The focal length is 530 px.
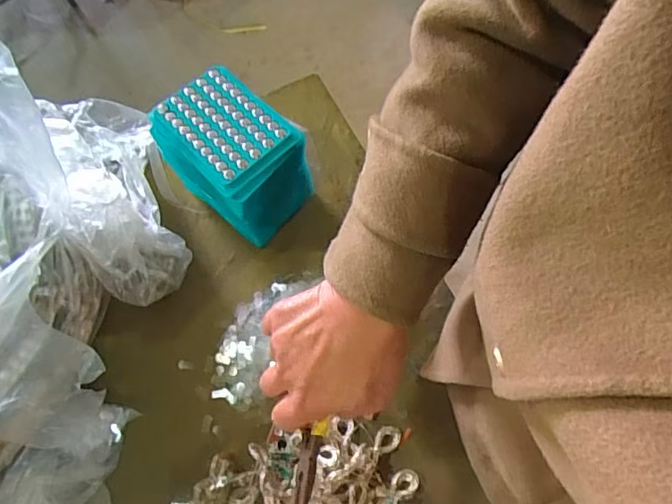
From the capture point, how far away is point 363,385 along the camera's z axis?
1.084ft

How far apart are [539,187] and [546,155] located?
0.013 m

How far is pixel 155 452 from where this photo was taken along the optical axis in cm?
52.8

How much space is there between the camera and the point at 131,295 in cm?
55.9

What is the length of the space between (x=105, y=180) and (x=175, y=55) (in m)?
1.280

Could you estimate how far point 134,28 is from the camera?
1.675 m

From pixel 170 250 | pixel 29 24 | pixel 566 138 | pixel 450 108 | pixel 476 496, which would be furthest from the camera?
pixel 29 24

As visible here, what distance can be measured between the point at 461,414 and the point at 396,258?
7.90 inches

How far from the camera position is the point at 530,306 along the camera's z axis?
0.725 feet

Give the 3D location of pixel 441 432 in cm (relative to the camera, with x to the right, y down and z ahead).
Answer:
(10.2, 17.5, 52.0)

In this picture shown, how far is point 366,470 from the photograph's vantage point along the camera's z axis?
49.4 cm

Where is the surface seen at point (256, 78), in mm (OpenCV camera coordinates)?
(-239, -519, 1593)

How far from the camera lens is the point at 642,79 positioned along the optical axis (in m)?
0.168

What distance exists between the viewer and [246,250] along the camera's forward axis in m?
0.607

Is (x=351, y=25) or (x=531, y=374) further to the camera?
(x=351, y=25)

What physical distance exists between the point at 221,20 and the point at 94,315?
1.396m

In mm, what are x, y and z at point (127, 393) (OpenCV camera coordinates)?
(-213, 145, 545)

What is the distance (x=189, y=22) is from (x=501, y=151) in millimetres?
1614

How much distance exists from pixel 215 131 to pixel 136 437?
31.3cm

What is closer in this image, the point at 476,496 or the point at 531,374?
the point at 531,374

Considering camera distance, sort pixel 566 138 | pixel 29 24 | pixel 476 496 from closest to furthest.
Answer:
pixel 566 138
pixel 476 496
pixel 29 24

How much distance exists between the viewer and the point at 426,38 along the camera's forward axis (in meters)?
0.293

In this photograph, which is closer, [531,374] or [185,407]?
[531,374]
